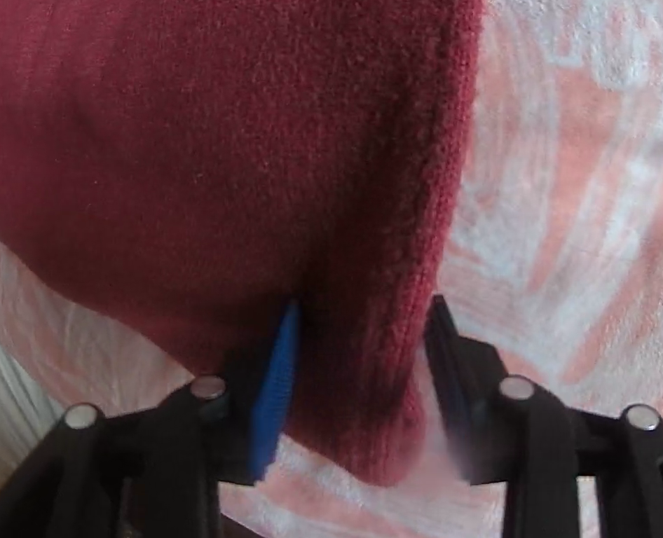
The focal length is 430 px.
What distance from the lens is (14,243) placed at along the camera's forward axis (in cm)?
19.4

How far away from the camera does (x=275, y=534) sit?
160mm

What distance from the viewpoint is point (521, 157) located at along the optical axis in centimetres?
11.1

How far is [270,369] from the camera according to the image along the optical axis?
0.303 feet

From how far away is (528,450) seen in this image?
0.064 m

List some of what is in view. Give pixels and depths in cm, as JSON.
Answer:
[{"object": "sweater", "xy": [219, 61], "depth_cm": 12.0}]

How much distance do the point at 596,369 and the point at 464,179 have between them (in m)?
0.070

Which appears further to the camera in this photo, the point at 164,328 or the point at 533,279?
the point at 164,328

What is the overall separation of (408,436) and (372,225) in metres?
0.065

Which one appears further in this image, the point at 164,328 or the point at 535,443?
the point at 164,328

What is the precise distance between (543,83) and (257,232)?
0.097m

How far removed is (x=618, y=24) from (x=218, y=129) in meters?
0.130

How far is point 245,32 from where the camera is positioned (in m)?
0.116

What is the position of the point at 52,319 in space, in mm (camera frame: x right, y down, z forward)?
(-162, 35, 212)

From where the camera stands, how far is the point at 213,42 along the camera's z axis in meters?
0.120

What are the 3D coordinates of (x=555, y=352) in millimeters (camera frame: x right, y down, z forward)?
(64, 26, 112)

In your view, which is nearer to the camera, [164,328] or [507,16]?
[507,16]

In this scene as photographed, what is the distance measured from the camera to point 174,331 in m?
0.156
